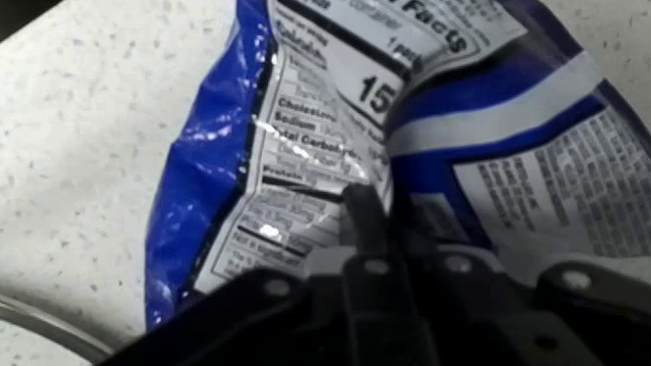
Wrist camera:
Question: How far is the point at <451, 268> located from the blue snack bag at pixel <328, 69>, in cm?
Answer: 5.4 centimeters

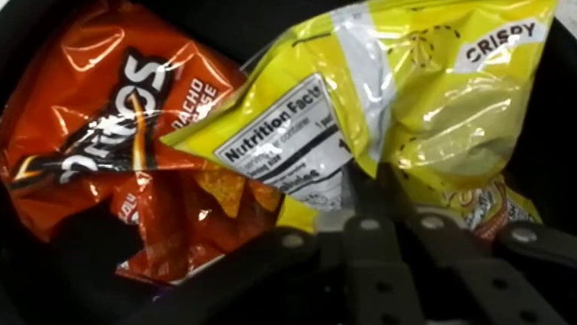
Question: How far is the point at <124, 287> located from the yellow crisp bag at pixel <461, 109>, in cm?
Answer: 22.0 centimeters

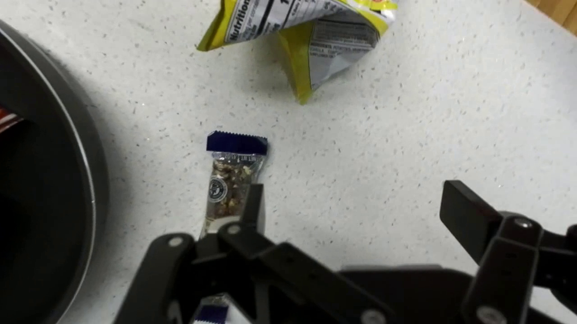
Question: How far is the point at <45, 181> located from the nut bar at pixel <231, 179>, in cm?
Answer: 14.4 centimeters

